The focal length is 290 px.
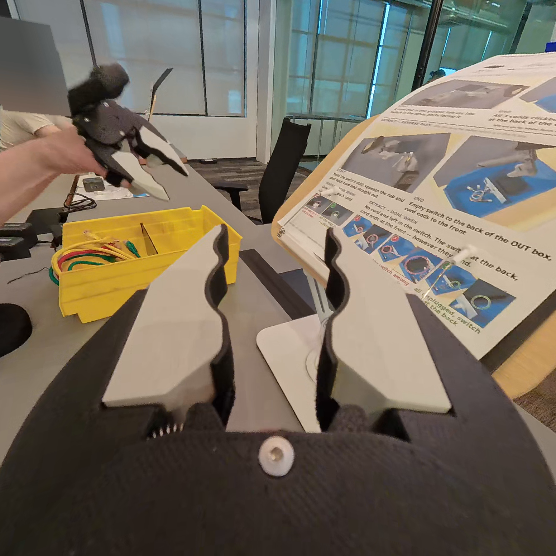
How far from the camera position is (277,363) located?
416 millimetres

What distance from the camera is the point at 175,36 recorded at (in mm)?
4037

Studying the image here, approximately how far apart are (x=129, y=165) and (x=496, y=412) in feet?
1.508

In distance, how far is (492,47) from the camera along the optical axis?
4.504 metres

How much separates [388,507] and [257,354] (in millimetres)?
397

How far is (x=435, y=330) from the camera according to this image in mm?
81

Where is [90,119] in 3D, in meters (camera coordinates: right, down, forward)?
(-0.249, -0.212, 0.366)

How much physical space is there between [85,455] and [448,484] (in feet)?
0.207

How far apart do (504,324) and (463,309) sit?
0.083ft

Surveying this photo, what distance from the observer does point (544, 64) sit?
0.329 meters

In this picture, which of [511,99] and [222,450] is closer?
[222,450]

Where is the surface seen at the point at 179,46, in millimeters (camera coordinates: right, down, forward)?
(-1495, -3533, 4109)

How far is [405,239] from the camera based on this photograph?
275 millimetres

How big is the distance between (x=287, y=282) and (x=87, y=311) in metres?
0.354

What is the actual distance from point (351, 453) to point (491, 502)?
2.3cm

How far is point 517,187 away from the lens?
0.234 metres

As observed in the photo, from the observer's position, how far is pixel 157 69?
4141 millimetres

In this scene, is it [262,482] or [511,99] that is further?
[511,99]

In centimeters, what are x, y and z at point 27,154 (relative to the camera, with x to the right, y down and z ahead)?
(-35.6, -17.8, 39.4)

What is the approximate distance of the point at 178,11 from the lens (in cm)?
390.6
